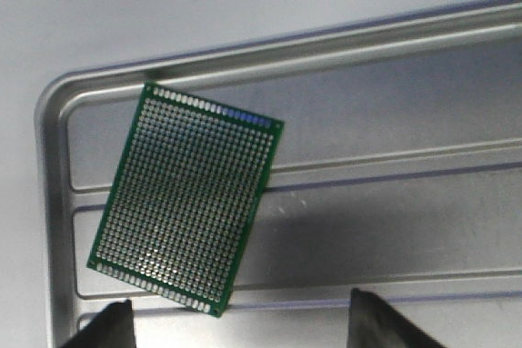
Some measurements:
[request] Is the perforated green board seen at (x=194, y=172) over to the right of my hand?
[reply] No.
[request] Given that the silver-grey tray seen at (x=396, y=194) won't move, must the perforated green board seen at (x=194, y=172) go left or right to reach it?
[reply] Right.
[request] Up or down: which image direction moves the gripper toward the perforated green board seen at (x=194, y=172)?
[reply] Up.
